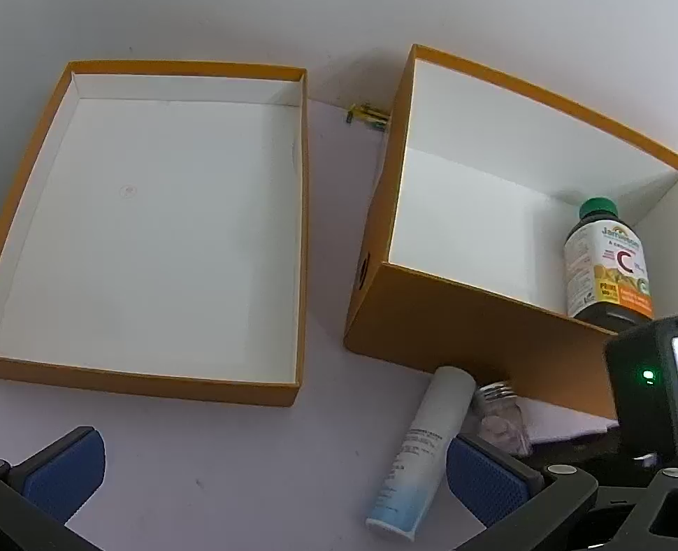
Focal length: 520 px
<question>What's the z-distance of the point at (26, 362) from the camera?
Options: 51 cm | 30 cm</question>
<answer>30 cm</answer>
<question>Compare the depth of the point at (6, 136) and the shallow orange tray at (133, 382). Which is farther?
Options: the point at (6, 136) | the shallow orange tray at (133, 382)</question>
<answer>the point at (6, 136)</answer>
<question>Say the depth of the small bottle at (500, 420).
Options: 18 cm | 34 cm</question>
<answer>34 cm</answer>
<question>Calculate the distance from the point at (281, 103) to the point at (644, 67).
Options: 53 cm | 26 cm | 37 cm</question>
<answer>37 cm</answer>
